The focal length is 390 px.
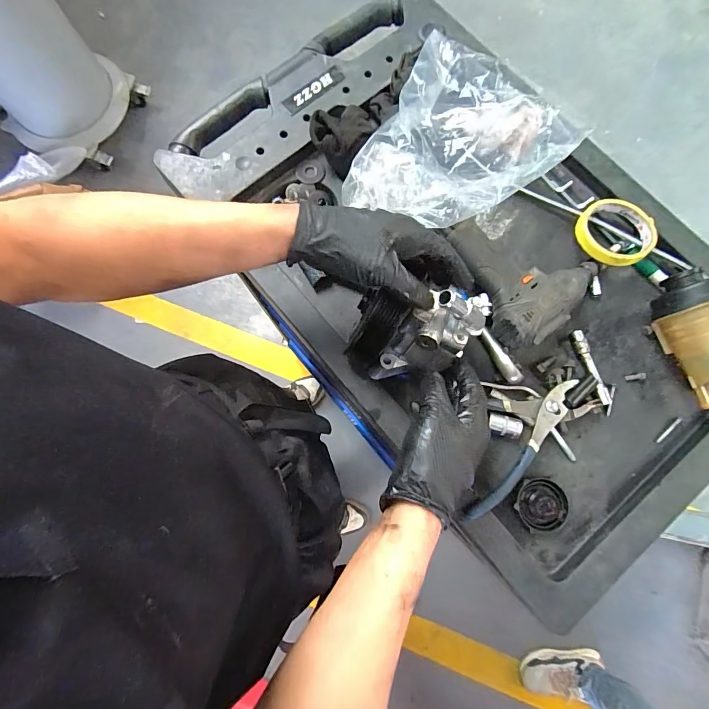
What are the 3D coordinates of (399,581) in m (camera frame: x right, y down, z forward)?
(0.032, 0.164, 0.282)

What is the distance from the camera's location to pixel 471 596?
126.3 cm

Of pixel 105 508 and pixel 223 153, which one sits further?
pixel 223 153

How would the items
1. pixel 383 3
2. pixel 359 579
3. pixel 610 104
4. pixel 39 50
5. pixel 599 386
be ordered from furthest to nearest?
pixel 610 104
pixel 39 50
pixel 383 3
pixel 599 386
pixel 359 579

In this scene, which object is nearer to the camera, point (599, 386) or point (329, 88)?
point (599, 386)

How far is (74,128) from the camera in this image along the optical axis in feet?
5.153

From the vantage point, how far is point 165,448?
250 mm

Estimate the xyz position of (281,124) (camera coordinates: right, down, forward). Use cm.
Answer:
(-10.0, -31.7, 53.7)

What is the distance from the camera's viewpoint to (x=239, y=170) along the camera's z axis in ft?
1.702

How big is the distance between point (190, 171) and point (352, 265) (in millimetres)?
327

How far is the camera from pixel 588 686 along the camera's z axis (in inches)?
43.22

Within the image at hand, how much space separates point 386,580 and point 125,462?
0.195 meters

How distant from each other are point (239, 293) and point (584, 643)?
5.558 ft

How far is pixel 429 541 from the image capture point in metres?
0.294

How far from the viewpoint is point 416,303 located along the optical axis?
1.159ft

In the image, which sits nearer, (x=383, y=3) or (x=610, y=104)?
(x=383, y=3)

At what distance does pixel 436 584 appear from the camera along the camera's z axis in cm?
128.6

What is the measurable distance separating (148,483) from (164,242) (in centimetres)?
19.6

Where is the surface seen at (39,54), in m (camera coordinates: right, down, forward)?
(-1.125, -1.070, 1.391)

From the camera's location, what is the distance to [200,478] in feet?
0.877

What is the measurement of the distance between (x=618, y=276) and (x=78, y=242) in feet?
1.955

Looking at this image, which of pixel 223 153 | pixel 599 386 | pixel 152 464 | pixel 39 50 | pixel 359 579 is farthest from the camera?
pixel 39 50

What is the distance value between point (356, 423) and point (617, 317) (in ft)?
2.418
